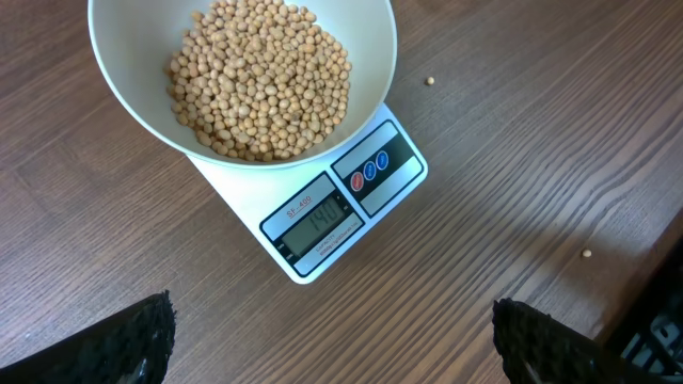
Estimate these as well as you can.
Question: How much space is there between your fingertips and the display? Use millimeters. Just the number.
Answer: 182

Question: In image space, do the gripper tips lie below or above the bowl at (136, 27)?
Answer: below

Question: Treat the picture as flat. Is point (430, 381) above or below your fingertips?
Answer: below

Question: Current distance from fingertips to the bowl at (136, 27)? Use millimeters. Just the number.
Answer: 212

